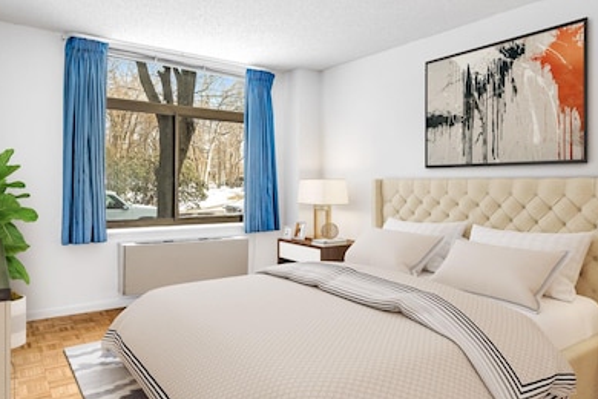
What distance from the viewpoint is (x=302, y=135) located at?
17.8ft

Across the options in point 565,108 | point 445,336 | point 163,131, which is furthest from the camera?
point 163,131

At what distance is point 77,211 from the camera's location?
14.5 feet

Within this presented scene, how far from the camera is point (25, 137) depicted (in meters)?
4.32

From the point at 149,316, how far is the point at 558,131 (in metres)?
2.85

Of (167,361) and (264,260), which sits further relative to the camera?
(264,260)

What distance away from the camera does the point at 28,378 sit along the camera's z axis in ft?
10.4

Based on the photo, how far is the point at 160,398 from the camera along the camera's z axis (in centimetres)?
220

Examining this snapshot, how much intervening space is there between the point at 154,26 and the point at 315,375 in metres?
3.36

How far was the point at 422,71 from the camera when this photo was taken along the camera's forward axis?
13.7ft

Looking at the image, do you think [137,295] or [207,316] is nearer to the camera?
[207,316]

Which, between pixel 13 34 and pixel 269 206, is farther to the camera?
pixel 269 206

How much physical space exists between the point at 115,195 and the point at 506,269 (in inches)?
148

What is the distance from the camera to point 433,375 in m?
1.78

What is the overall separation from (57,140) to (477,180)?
362cm

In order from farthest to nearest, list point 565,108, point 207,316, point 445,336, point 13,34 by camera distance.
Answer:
point 13,34
point 565,108
point 207,316
point 445,336

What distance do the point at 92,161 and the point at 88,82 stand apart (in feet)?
2.32

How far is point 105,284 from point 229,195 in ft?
5.06

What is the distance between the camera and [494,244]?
10.1ft

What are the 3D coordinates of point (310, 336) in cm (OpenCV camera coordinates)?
(6, 57, 205)

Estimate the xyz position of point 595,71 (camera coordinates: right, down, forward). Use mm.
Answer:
(1943, -837, 2940)

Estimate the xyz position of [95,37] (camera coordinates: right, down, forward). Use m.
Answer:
(-1.79, -1.45, 4.43)

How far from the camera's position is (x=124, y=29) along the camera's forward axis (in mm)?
4167
